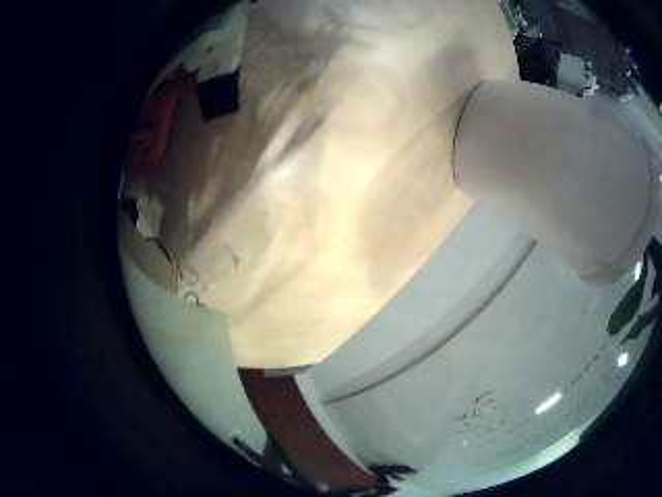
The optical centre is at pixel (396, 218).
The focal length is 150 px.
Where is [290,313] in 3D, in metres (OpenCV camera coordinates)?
(-0.129, 0.115, 0.145)

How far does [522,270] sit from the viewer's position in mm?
501

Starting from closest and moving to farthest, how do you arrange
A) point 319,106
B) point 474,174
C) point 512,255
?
point 319,106, point 474,174, point 512,255

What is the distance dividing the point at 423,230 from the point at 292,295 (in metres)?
0.17

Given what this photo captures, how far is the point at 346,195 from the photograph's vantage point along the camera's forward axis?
0.12 m

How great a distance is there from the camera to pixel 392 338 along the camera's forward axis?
68.1cm

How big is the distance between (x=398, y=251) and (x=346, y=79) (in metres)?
0.18

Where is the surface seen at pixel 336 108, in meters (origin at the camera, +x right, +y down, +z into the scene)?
(-0.036, -0.066, 0.077)

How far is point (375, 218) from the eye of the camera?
14.6cm

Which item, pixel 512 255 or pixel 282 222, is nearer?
pixel 282 222

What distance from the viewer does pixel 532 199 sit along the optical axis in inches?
4.00

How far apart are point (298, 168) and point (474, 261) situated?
70.2cm

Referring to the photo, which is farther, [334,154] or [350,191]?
[350,191]

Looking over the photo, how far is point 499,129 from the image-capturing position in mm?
105

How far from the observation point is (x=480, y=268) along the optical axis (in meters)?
0.60

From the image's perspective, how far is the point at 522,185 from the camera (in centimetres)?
10.5

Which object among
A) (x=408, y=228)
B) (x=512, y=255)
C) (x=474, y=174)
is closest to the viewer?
(x=474, y=174)

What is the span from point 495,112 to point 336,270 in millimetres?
216

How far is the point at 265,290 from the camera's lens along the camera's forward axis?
0.362 ft

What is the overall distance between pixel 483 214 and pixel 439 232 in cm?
53.5

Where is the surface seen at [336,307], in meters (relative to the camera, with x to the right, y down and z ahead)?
(-0.086, 0.124, 0.191)

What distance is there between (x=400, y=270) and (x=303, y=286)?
0.468 feet

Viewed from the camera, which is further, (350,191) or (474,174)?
(474,174)
